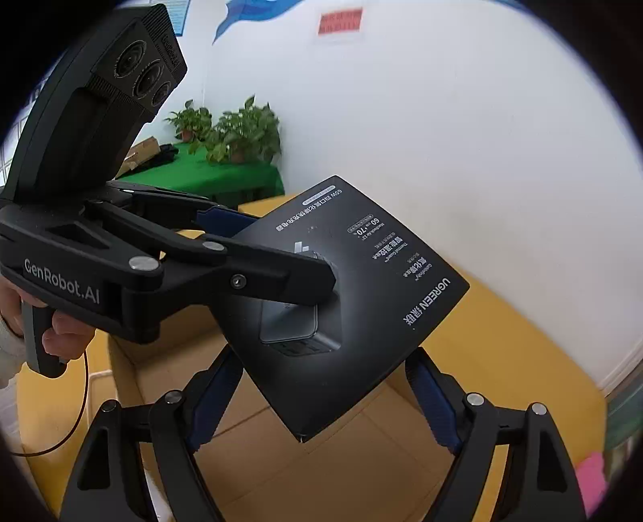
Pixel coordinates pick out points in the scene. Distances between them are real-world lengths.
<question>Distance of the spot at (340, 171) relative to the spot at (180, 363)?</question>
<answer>88.1 cm</answer>
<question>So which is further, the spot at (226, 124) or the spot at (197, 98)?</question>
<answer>The spot at (197, 98)</answer>
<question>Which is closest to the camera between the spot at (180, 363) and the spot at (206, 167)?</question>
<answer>The spot at (180, 363)</answer>
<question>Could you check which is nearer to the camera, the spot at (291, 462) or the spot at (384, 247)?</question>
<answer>The spot at (384, 247)</answer>
